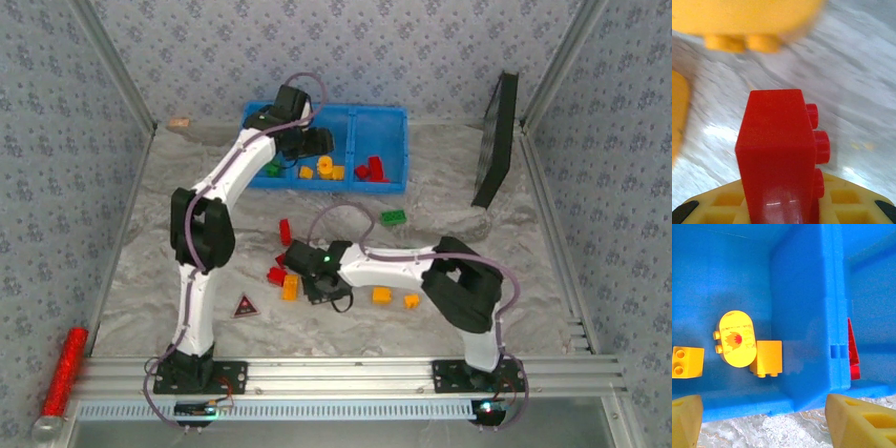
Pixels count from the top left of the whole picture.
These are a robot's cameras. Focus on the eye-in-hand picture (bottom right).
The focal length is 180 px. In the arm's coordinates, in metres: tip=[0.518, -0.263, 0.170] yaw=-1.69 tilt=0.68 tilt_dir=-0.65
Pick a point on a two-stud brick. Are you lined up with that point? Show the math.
Two-stud brick: pixel (687, 362)
Spot straight below the gripper: (720, 378)
Error right in the picture ≈ -0.038 m
Error up in the picture ≈ 0.021 m
Picture right, in the arm's axes = (cos(yaw), sin(yaw)) = (cos(-1.69), sin(-1.69)) = (-0.119, -0.993)
Picture up, in the arm's axes = (-sin(yaw), cos(yaw)) = (0.993, -0.119)
Move = error right × picture right + error up × picture up = -0.038 × (-0.119, -0.993) + 0.021 × (0.993, -0.119) = (0.025, 0.035) m
Goal = tip + move = (0.518, -0.263) + (0.025, 0.035) = (0.543, -0.228) m
Distance to move = √(0.025² + 0.035²) = 0.043 m
Lined up (within 0.02 m)? 0.043 ≥ 0.02, so no
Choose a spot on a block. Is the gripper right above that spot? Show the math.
Block: pixel (768, 357)
Spot straight below the gripper: (720, 378)
Error right in the picture ≈ 0.050 m
Error up in the picture ≈ 0.025 m
Picture right, in the arm's axes = (cos(yaw), sin(yaw)) = (cos(-1.69), sin(-1.69)) = (-0.119, -0.993)
Picture up, in the arm's axes = (-sin(yaw), cos(yaw)) = (0.993, -0.119)
Move = error right × picture right + error up × picture up = 0.050 × (-0.119, -0.993) + 0.025 × (0.993, -0.119) = (0.019, -0.053) m
Goal = tip + move = (0.518, -0.263) + (0.019, -0.053) = (0.537, -0.316) m
Distance to move = √(0.019² + (-0.053)²) = 0.056 m
Lined up (within 0.02 m)? 0.056 ≥ 0.02, so no
